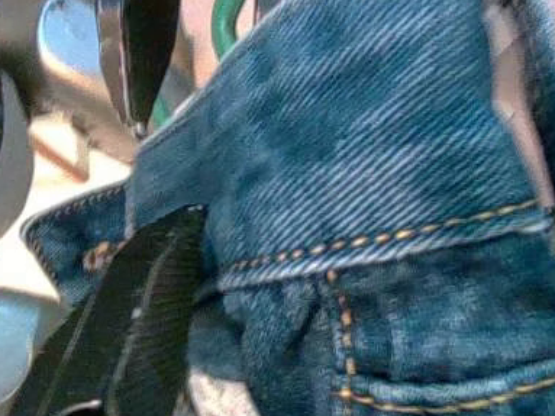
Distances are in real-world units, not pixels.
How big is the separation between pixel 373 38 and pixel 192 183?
0.05m

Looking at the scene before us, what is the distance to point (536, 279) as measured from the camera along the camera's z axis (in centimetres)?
7.5

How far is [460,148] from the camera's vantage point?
0.244 feet

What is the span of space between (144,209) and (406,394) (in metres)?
0.08

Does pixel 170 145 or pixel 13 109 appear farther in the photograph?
pixel 13 109

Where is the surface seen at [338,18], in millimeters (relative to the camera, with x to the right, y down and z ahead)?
(9, -27, 82)

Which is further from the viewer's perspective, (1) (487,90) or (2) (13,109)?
(2) (13,109)

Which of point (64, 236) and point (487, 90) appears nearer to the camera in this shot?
point (487, 90)

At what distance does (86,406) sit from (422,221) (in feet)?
0.15

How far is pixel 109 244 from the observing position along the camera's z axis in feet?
0.51

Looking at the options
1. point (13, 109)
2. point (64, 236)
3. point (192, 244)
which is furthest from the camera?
point (13, 109)

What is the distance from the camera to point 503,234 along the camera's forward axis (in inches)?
2.96

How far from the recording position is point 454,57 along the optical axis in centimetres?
7.3

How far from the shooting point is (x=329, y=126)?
0.278 feet

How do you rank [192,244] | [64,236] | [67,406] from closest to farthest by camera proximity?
1. [67,406]
2. [192,244]
3. [64,236]

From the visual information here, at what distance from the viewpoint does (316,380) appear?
92 millimetres

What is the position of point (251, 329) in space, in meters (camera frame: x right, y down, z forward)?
(-0.004, 0.020, 0.100)

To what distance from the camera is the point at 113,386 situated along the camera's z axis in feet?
0.24

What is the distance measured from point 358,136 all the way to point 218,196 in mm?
36

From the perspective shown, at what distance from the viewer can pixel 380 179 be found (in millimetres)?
80

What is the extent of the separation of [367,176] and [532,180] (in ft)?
0.07

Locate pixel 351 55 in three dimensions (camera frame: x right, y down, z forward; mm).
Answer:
(10, -21, 81)

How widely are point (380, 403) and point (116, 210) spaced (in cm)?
9.2
